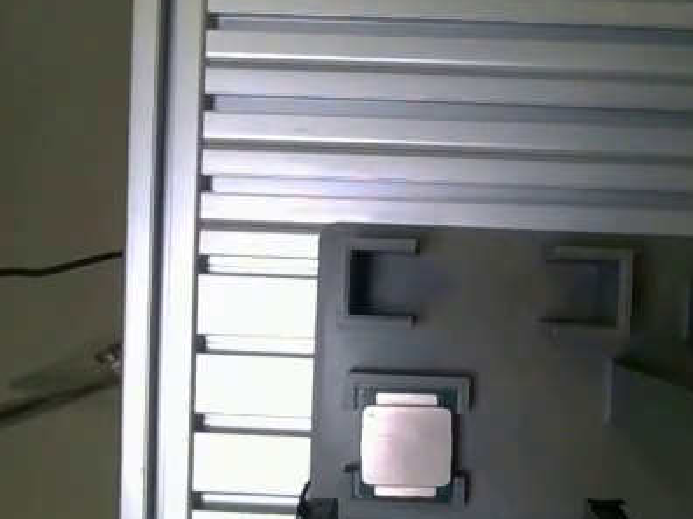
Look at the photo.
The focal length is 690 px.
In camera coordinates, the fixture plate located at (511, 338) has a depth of 33 cm.
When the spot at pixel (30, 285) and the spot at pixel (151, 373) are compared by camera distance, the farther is the spot at pixel (30, 285).
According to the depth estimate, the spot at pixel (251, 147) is 35 cm from the camera.
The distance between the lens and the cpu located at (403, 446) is 31 cm.
